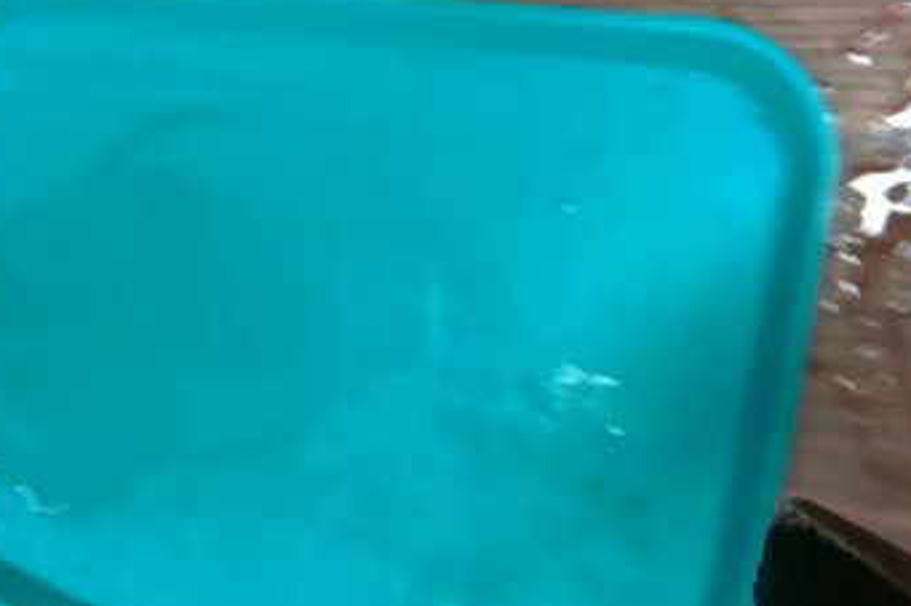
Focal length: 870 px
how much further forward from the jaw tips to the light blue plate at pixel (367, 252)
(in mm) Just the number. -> 239
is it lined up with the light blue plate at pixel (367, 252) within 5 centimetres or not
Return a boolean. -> false
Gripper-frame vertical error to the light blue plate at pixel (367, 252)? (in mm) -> down by 82
